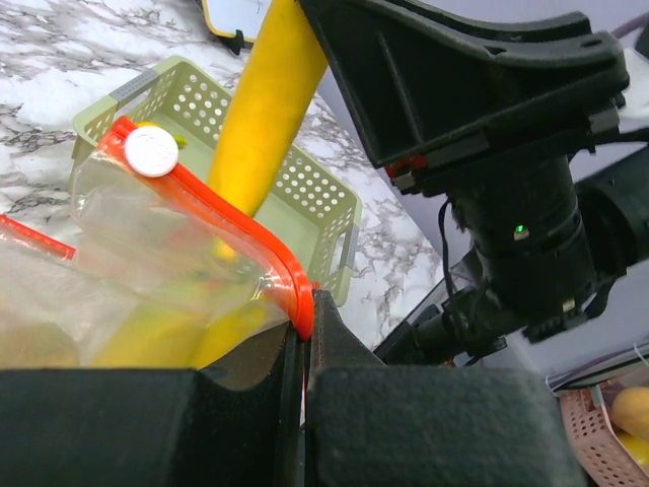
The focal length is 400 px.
**Which is more close to camera, pixel (x=512, y=378) or pixel (x=535, y=189)?**
pixel (x=512, y=378)

**What's the distance to pixel (x=145, y=267) from the camera position?**
14 centimetres

**Pixel (x=562, y=370) and pixel (x=596, y=132): which one is nearer to the camera?**
pixel (x=596, y=132)

**Which of the two, pixel (x=486, y=46) or pixel (x=290, y=462), is further from the camera?**
pixel (x=486, y=46)

**I need the actual distance from pixel (x=512, y=378) to pixel (x=562, y=370), not the on-screen one.**
89 centimetres

**How far is pixel (x=535, y=189) to pixel (x=290, y=462)?**
16 centimetres

